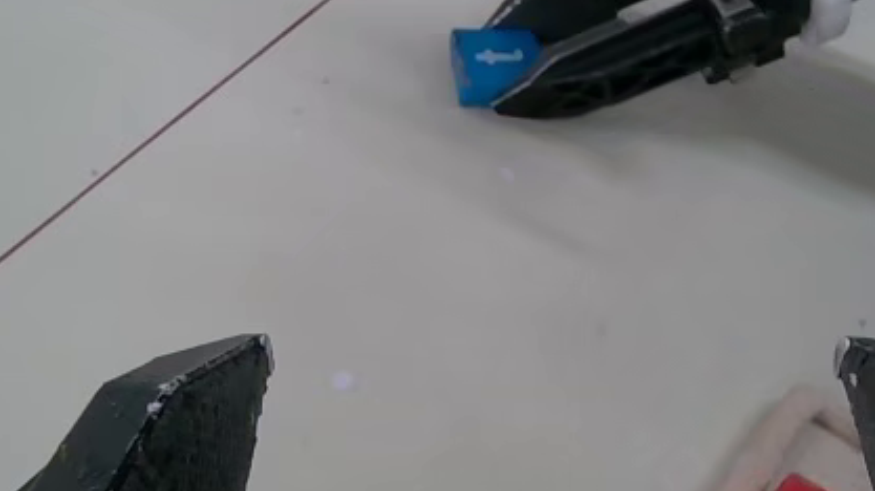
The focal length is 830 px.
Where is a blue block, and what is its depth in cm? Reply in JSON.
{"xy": [492, 59], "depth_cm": 27.0}
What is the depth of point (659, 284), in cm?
23.7
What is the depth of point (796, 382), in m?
0.222
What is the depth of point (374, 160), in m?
0.249
